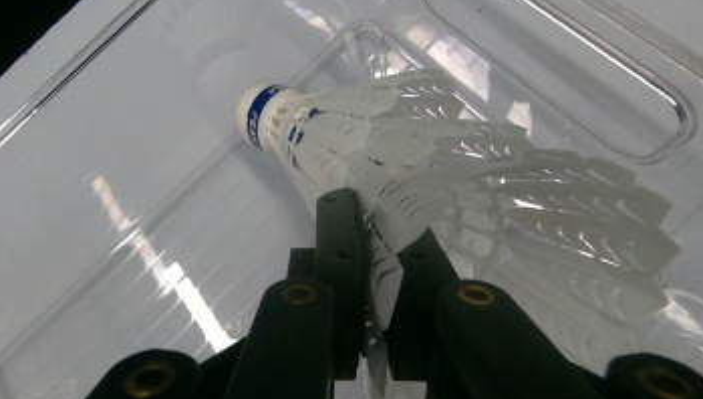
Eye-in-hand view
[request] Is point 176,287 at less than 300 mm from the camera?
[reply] Yep
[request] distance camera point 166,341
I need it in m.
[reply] 0.171
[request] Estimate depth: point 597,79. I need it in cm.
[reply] 17.3
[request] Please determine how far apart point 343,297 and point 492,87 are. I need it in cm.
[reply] 13.0
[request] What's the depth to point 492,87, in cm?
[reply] 17.9
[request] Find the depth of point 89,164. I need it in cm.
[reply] 20.2
